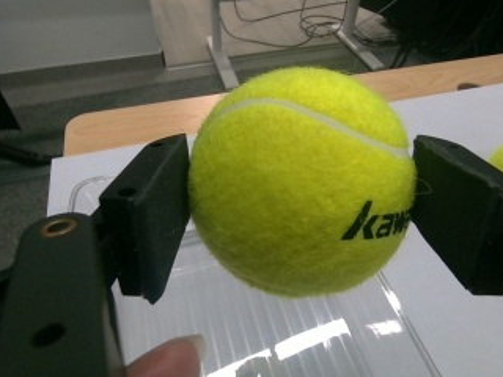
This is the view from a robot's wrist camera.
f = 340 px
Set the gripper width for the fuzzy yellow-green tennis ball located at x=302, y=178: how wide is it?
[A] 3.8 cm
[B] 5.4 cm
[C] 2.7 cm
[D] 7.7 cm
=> [B] 5.4 cm
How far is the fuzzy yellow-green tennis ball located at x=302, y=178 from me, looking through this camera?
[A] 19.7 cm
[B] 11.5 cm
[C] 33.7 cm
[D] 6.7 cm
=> [D] 6.7 cm
